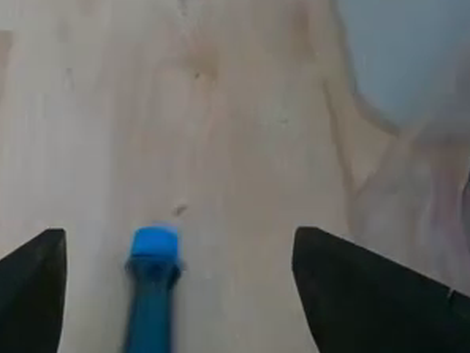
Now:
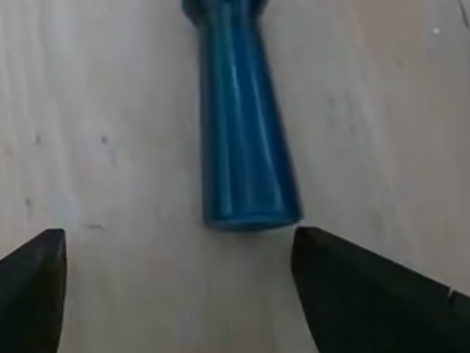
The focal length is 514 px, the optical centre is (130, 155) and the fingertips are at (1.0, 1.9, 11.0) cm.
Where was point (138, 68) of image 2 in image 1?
[85, 307]
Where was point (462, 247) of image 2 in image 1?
out of view
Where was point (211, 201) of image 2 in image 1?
out of view
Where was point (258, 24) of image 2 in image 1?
[171, 295]
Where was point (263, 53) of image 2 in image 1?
[170, 316]
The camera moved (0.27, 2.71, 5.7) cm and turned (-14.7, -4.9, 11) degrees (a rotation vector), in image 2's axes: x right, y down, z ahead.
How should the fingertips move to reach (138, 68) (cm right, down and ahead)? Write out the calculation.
Match in image 1: (85, 307)
Lens distortion: small
Without the rotation = (85, 307) rotated by (14.7, 4.9, -11) degrees = (146, 173)
Shift in y = 173 − 68 = 105 px
Pixels from centre = 173 − 155 = 18 px
Depth = (focal length × move down − pixels from centre × move ahead) ÷ shift = (514 × 2.71 − 18 × 5.7) ÷ 105 = (1392.94 − 102.6) ÷ 105 = 1290.34 ÷ 105 = 12.3 cm
Right of the camera = (x − centre x) × depth ÷ focal length = (138 − 130) × 12.3 ÷ 514 = 0.2 cm
Down from the camera = (y − centre y) × depth ÷ focal length = (68 − 155) × 12.3 ÷ 514 = -2.1 cm
Offset = (right, down, depth) − fingertips = (0.2, -2.1, 12.3) − (1.0, 1.9, 11.0) = (-0.8, -4.0, 1.3) cm
Would the fingertips close on that exact spot? no
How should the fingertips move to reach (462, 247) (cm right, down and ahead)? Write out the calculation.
Match in image 1: out of view, so can't triangulate
Depth by eye ≈ 11.1 cm
Right of the camera = (x − centre x) × depth ÷ focal length = (462 − 130) × 11.1 ÷ 514 = 7.2 cm
Down from the camera = (y − centre y) × depth ÷ focal length = (247 − 155) × 11.1 ÷ 514 = 2.0 cm
Offset = (right, down, depth) − fingertips = (7.2, 2.0, 11.1) − (1.0, 1.9, 11.0) = (6.2, 0.1, 0.1) cm
Would the fingertips close on that exact spot? no
